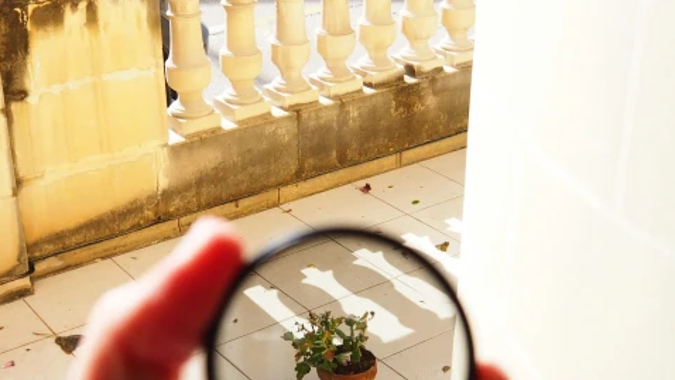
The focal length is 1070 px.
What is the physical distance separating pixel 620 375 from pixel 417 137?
16.2 feet

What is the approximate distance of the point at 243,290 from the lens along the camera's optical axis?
3.98ft

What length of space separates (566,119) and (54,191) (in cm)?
387

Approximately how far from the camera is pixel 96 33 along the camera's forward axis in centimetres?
522

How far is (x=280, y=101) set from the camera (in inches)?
243

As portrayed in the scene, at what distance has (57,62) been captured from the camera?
5152 mm

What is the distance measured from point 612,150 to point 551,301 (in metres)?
0.38

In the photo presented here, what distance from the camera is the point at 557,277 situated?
82.7 inches

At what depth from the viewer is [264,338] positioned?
3.19 metres

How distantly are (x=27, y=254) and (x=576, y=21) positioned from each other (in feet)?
13.3

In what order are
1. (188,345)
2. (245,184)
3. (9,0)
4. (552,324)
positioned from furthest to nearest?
(245,184) → (9,0) → (552,324) → (188,345)

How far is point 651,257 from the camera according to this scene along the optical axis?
1.82 m

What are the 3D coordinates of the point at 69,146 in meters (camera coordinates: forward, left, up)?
(5.35, 1.35, 0.22)

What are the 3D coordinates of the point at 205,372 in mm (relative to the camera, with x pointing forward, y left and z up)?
(1311, 163, -225)

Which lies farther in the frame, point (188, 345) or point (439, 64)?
point (439, 64)

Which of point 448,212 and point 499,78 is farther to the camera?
point 448,212

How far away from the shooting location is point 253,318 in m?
1.90

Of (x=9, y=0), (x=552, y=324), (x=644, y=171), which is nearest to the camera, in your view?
(x=644, y=171)

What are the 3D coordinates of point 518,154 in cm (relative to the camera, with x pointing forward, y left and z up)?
(224, -38, 7)

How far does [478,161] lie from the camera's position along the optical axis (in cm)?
252

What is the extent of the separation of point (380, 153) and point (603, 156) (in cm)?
479

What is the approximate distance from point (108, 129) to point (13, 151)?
50 cm

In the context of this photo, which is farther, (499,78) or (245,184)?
(245,184)
